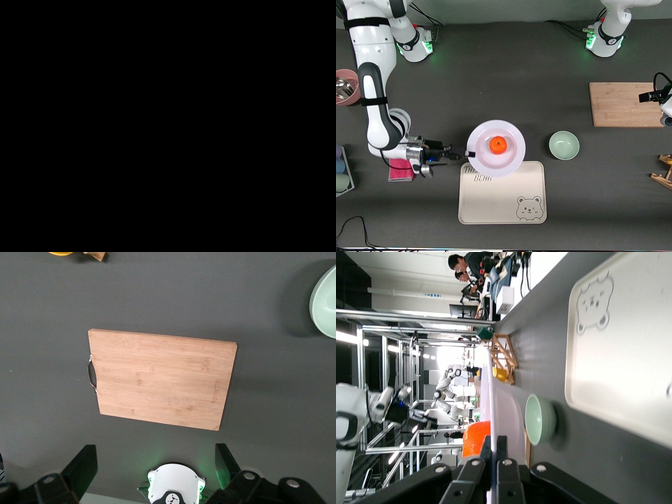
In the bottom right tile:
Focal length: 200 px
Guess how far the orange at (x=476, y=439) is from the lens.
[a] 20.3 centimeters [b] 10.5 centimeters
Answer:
[a]
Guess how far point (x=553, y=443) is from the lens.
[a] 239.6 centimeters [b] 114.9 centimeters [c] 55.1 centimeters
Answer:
[c]
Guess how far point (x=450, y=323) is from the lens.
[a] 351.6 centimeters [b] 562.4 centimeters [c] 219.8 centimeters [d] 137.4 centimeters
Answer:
[d]
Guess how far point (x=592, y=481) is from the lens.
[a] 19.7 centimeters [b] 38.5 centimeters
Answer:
[b]
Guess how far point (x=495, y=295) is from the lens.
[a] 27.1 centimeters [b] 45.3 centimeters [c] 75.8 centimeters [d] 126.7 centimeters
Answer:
[d]
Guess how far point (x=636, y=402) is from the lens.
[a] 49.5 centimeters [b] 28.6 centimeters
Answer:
[b]
